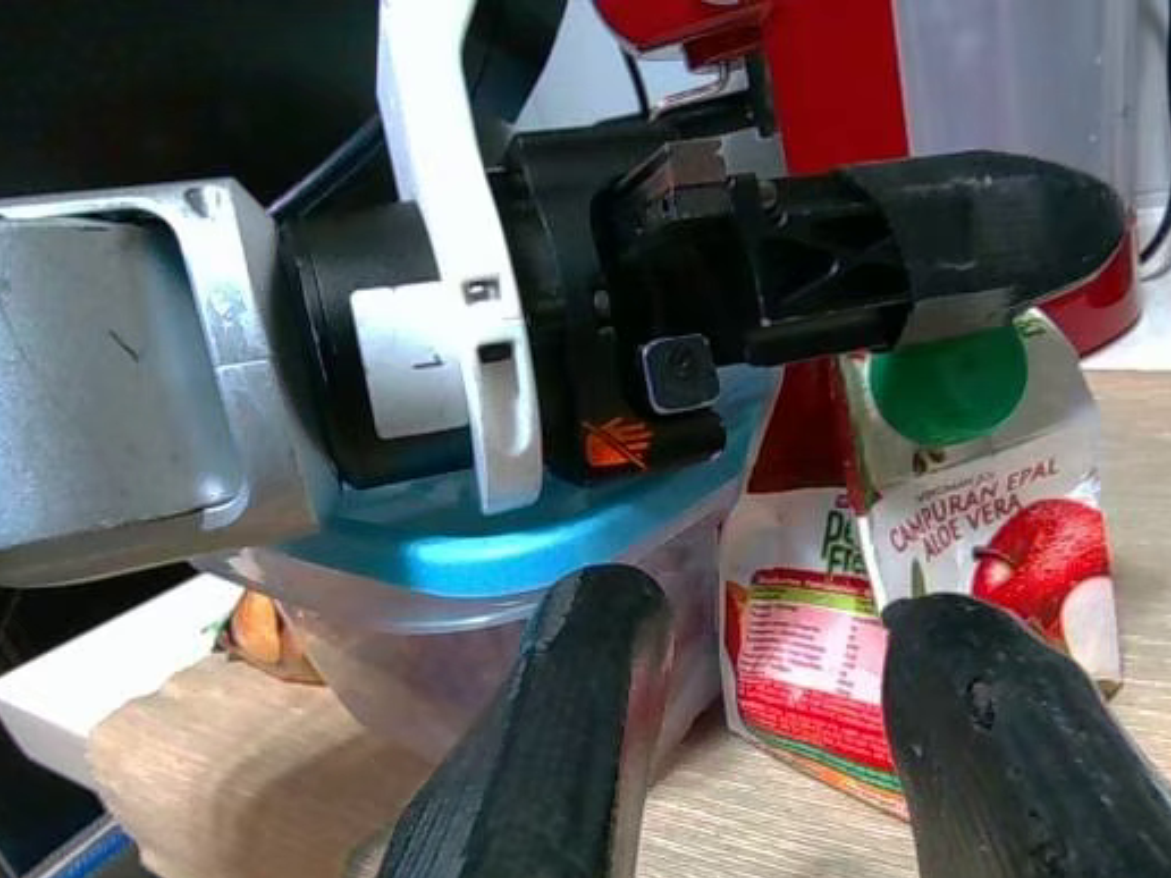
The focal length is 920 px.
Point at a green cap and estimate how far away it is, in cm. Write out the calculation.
Position in the image: (952, 391)
Endpoints: (876, 408), (1027, 374)
Apparent size = √((1027 − 876)² + (408 − 374)²) = 155 px
True size ≈ 3.1 cm
Depth = focal length × true size ÷ apparent size = 920 × 3.1 ÷ 155 = 18.4 cm
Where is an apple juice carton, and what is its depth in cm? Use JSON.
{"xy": [976, 429], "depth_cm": 17.9}
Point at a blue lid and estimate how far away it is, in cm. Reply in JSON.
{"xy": [420, 538], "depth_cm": 16.3}
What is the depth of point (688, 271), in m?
0.144
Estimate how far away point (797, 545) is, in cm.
20.9
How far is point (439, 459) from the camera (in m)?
0.149
